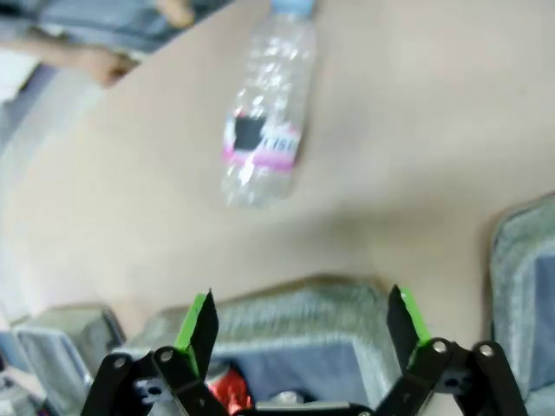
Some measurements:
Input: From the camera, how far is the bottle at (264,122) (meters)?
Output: ~0.209 meters.
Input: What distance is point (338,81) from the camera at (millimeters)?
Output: ~233 millimeters.
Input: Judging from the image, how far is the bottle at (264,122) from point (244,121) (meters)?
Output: ~0.015 meters.
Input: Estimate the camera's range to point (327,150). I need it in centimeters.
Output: ~24.8 centimeters.
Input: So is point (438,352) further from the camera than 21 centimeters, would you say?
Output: No.
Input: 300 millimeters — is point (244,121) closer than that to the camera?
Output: Yes.
